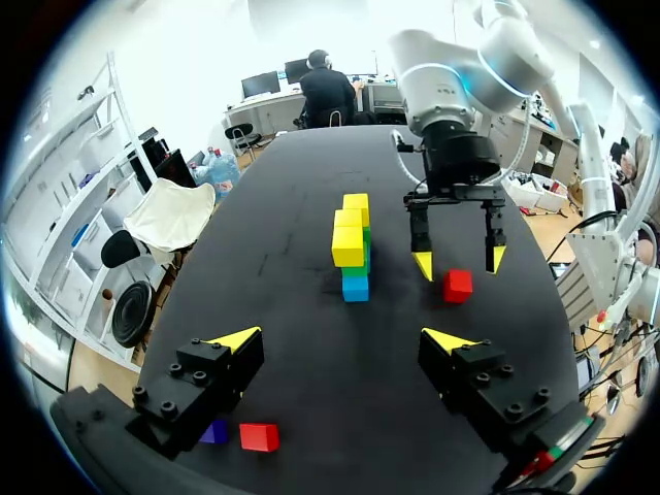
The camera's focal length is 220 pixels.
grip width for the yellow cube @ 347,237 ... 0.031 metres
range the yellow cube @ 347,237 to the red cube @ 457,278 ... 0.146 metres
